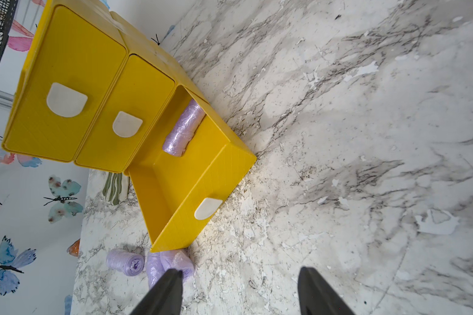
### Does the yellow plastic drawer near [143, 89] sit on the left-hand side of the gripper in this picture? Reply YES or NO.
YES

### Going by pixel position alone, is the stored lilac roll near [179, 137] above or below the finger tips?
above

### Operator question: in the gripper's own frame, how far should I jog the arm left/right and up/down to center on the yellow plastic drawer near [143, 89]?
132 mm left, then 49 mm up

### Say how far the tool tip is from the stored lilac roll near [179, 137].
288 mm

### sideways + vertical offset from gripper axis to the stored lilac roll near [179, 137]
97 mm left, then 28 mm down

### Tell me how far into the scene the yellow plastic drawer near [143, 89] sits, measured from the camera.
289 mm

